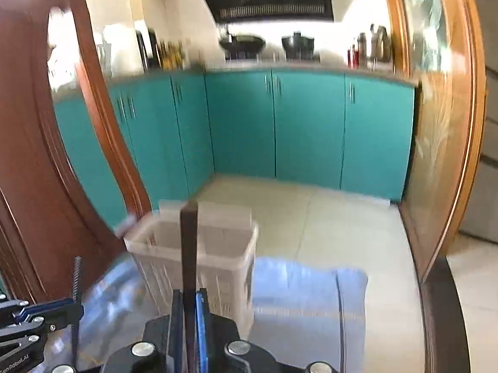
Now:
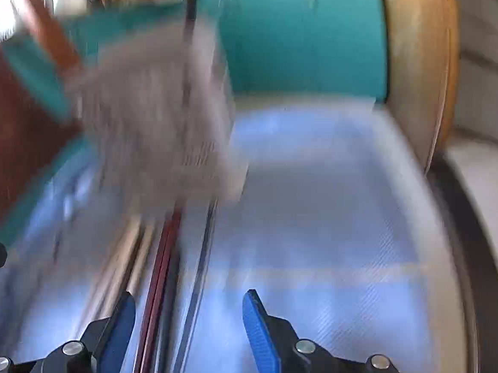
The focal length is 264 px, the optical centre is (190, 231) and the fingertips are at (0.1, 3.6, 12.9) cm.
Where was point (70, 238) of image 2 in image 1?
[114, 342]
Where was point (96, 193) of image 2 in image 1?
[135, 308]
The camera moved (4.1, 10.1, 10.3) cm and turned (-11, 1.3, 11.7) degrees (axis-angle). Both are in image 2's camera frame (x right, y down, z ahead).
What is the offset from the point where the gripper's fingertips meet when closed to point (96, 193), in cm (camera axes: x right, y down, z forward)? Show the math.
In image 1: (135, 308)
Lens distortion: too large to triangulate
Estimated depth ≈ 30.8 cm
Right of the camera ≈ -11.6 cm
Down from the camera ≈ -4.6 cm
Offset = (right, down, depth) - fingertips = (-11.6, -4.6, 30.8) - (0.1, 3.6, 12.9) = (-11.7, -8.2, 17.9) cm
Is that point where the fingertips would close? no
